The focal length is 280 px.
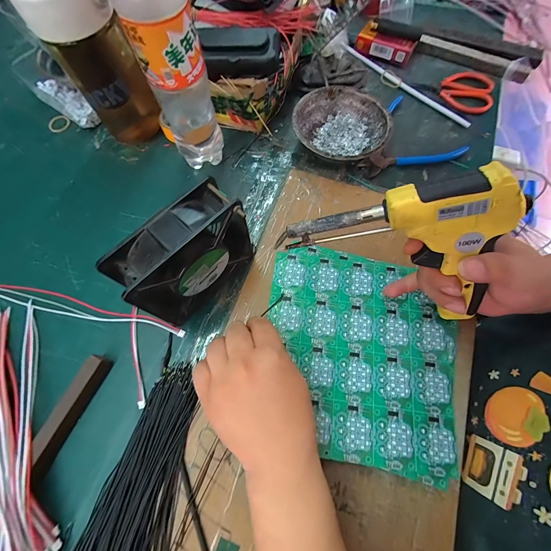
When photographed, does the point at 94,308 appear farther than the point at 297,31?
No

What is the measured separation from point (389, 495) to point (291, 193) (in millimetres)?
341

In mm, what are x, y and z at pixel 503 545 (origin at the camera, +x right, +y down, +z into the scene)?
(176, 209, 214)

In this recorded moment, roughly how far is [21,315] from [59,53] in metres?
0.287

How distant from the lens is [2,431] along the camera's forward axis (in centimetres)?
26.3

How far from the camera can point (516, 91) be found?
0.451m

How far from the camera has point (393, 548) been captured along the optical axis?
0.241 m

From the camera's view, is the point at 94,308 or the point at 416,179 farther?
the point at 416,179

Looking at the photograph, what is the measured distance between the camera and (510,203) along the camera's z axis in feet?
0.631

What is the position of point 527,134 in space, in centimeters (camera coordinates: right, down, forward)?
(46.3, -25.9, 50.6)

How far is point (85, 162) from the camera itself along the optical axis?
0.394m

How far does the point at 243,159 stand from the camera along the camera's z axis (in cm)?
39.2

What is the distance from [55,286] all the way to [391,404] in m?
0.396

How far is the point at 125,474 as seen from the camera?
25.4cm

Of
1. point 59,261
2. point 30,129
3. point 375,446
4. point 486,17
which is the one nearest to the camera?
point 375,446

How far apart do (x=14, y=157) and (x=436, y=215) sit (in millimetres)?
549

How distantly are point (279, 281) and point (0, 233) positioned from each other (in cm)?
37.0

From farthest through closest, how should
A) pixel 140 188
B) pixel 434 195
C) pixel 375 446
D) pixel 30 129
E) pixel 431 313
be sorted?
pixel 30 129 → pixel 140 188 → pixel 431 313 → pixel 375 446 → pixel 434 195

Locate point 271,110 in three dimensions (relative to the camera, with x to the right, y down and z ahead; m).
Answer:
(-0.006, -0.236, 0.394)

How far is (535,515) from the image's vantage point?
206 mm

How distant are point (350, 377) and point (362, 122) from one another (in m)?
0.350

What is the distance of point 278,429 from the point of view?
20.1cm
